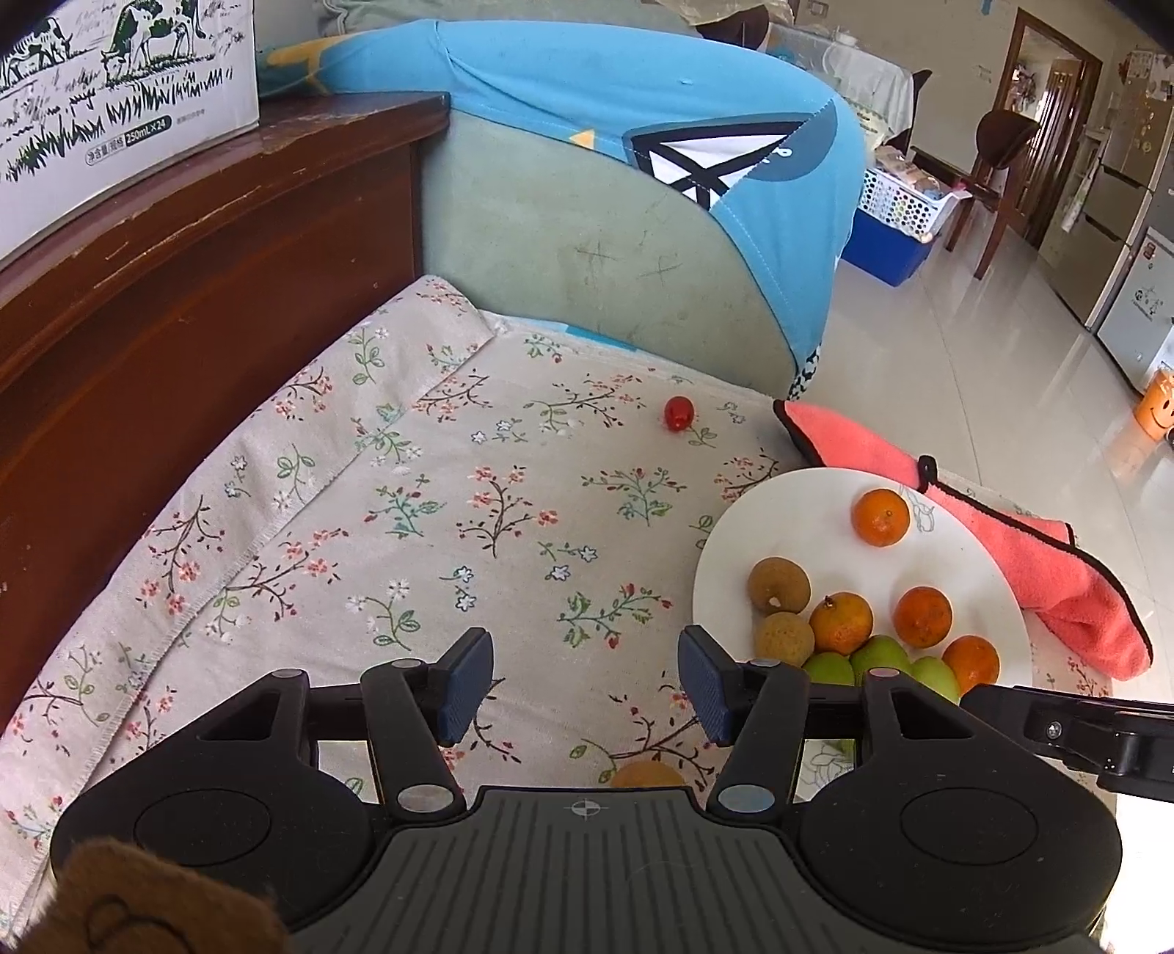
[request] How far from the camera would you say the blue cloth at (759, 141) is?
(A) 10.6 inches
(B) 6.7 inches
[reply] A
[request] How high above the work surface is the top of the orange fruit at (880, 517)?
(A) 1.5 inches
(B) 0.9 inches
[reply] A
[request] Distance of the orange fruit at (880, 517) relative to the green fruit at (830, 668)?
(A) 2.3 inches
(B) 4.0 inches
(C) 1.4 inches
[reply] B
